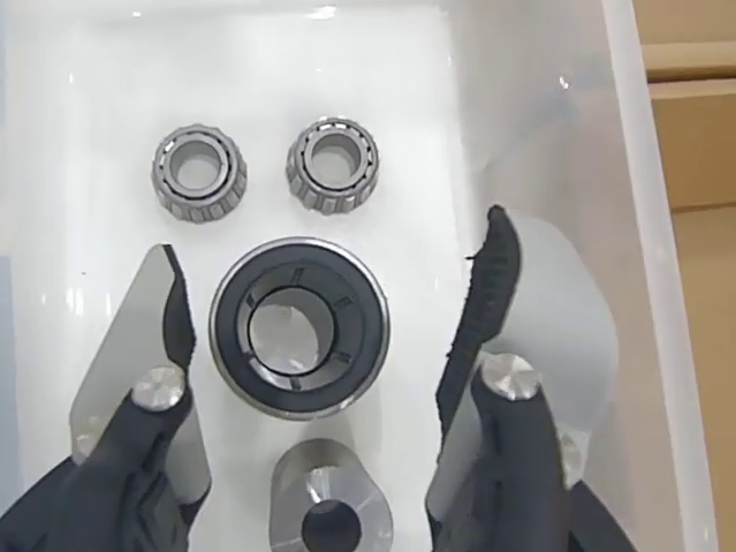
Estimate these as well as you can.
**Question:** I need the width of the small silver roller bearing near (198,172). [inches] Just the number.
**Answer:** 1.4

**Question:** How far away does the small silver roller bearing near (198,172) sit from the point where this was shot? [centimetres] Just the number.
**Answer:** 22.3

